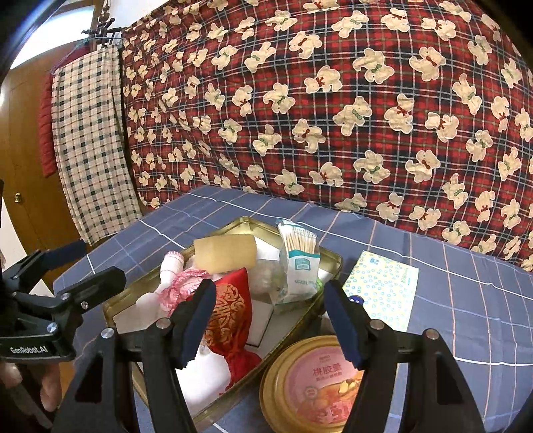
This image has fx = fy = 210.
How long is the tan sponge, measured along its longest visible side? Give it in m. Return JSON. -> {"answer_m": 0.081}
For the round pink-lidded tin and the tan sponge, whose distance to the camera is larger? Return JSON. -> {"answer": "tan sponge"}
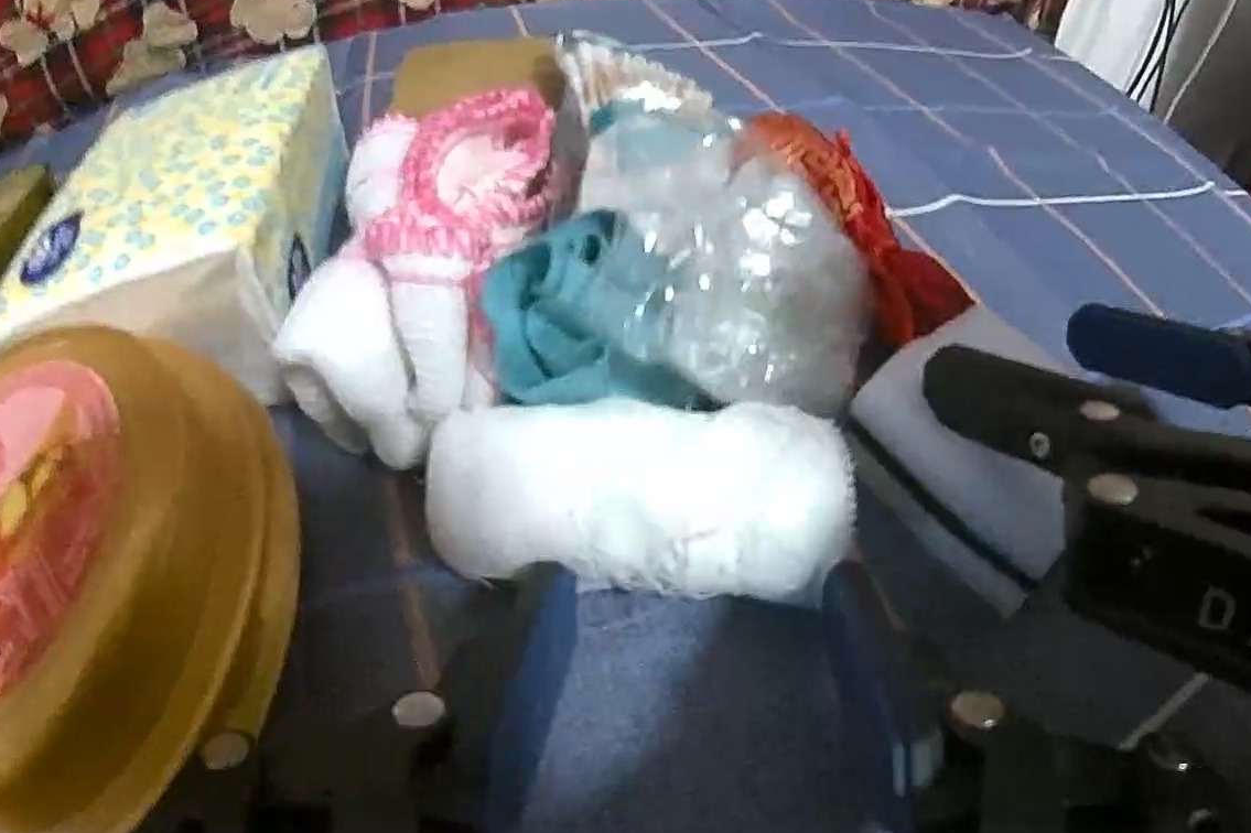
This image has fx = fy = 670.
How long is the white cloth roll, measured along its longest visible side? Give it in m. Return JSON. -> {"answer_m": 0.079}
